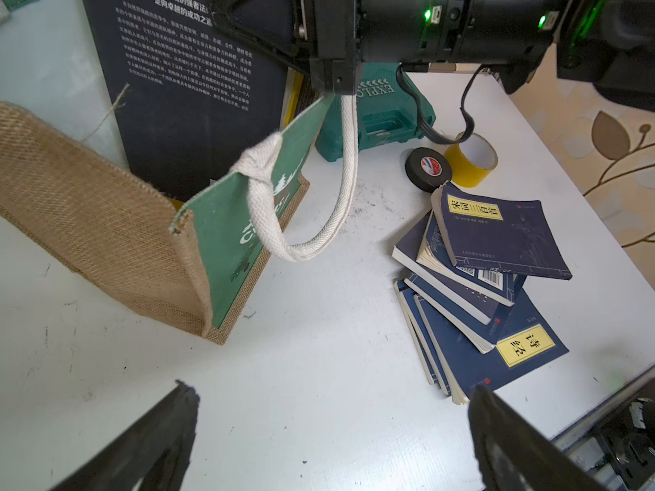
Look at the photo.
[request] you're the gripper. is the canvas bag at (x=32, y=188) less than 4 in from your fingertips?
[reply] no
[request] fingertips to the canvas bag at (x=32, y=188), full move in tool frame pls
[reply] left 6.2 in, up 1.9 in, forward 3.0 in
